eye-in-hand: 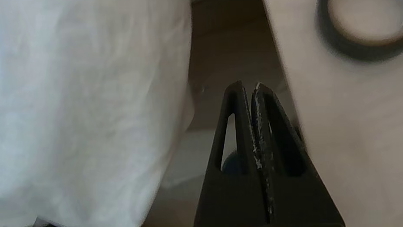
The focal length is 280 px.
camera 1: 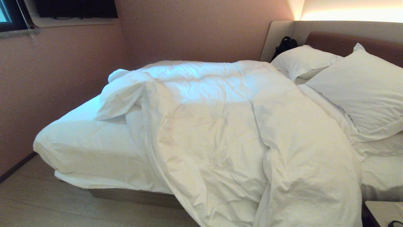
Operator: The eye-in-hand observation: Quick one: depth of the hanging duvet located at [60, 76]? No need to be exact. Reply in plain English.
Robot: Maybe 0.17 m.
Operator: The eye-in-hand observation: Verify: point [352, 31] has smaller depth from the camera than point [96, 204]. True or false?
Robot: True.
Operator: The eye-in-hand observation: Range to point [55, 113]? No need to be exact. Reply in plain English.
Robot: It's 0.18 m away.
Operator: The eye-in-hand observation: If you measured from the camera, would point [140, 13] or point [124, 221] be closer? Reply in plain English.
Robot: That's point [140, 13].
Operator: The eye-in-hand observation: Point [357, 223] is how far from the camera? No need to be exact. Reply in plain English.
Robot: Around 0.16 m.
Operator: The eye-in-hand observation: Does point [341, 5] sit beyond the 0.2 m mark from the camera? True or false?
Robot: False.
